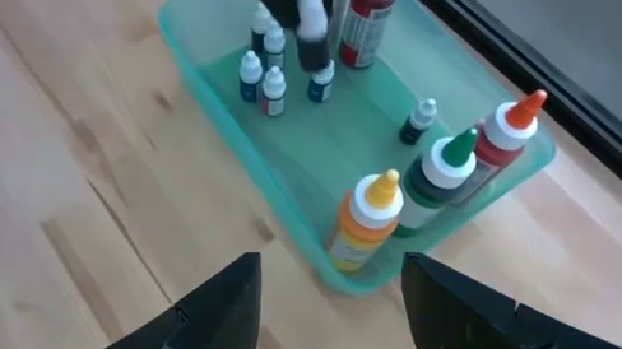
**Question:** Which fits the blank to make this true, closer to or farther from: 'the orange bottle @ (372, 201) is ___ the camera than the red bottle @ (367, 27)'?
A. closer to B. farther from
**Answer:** A. closer to

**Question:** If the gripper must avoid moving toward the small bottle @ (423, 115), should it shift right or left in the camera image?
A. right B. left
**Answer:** B. left

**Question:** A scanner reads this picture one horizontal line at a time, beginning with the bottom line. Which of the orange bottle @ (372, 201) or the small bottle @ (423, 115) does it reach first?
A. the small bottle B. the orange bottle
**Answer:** B. the orange bottle

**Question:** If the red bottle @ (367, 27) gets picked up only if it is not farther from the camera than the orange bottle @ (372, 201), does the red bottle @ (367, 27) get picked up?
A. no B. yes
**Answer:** A. no

